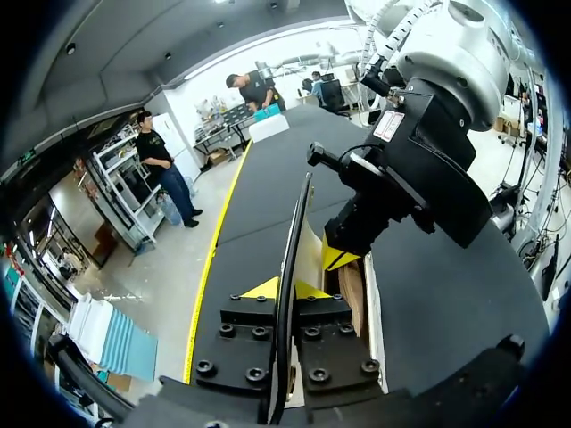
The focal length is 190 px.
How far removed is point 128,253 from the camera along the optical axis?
8.370ft

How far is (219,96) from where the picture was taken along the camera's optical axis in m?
4.713

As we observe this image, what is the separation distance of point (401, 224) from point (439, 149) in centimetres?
32.5

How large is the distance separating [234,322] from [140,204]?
3.602 meters

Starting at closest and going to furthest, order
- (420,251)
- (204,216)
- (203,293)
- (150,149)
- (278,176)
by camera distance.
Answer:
(420,251)
(203,293)
(278,176)
(150,149)
(204,216)

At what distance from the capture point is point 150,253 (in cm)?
260.0

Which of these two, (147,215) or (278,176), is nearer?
(278,176)

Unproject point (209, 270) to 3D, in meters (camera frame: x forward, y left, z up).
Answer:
(0.472, 0.209, -0.159)

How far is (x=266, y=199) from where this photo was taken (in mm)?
654

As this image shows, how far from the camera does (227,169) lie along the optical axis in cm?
435.9

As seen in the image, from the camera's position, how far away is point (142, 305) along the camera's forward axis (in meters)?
1.657

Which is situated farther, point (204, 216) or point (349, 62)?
point (204, 216)

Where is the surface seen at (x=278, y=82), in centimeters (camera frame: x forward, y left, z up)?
(475.3, 19.6, 394.6)

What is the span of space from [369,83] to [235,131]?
569.0 cm

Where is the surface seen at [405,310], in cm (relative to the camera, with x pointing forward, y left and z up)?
(22.5, -19.0, -15.6)

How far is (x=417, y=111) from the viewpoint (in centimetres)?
9.0

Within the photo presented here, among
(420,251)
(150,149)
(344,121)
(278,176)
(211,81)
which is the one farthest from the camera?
(211,81)

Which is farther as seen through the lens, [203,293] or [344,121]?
[344,121]

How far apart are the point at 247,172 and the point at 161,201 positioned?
9.050ft

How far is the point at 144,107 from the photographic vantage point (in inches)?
148.81

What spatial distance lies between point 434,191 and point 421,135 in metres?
0.038

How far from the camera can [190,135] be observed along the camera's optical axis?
4.825m

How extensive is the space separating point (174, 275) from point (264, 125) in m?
1.953
